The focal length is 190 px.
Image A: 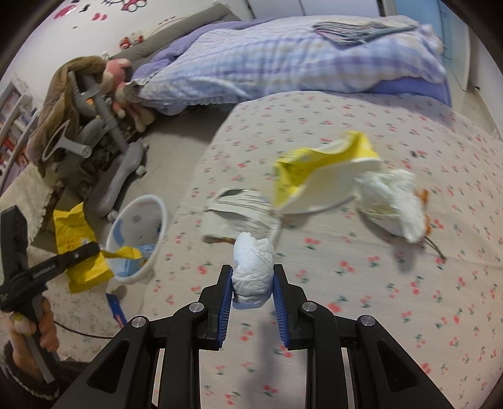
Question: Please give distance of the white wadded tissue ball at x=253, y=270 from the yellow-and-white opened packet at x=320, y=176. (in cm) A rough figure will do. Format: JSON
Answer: {"estimate_cm": 13}

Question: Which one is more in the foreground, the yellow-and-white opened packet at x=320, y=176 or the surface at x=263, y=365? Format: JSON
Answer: {"estimate": "surface at x=263, y=365"}

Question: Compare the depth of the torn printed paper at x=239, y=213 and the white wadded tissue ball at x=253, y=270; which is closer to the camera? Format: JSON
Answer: {"estimate": "white wadded tissue ball"}

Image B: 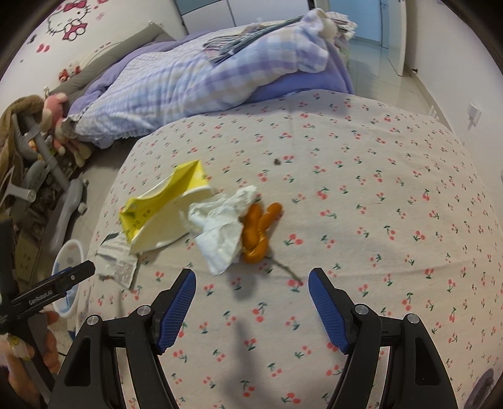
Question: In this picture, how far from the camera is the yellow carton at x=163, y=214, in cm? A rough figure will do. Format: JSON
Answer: {"estimate_cm": 21}

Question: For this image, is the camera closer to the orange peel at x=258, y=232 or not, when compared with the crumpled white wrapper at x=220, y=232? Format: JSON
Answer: {"estimate": false}

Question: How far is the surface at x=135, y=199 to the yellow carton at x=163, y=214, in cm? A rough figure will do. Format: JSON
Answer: {"estimate_cm": 4}

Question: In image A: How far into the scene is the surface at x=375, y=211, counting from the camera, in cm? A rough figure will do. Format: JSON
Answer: {"estimate_cm": 16}

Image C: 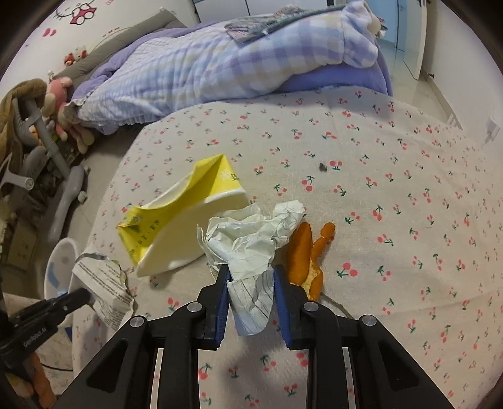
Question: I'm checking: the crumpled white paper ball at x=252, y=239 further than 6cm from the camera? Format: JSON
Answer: {"estimate": true}

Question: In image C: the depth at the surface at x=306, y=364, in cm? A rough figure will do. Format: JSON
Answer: {"estimate_cm": 12}

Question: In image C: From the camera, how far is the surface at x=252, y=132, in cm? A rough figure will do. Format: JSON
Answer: {"estimate_cm": 24}

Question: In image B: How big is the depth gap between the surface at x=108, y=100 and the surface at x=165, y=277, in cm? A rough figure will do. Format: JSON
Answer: {"estimate_cm": 35}

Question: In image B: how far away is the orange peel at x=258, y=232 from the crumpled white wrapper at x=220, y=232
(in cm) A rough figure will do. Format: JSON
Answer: {"estimate_cm": 5}

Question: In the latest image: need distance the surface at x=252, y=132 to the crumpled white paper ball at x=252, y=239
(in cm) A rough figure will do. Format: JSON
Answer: {"estimate_cm": 18}

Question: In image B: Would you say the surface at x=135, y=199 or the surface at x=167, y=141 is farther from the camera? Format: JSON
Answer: {"estimate": "surface at x=167, y=141"}

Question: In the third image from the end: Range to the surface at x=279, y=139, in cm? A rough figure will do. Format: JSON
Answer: {"estimate_cm": 28}

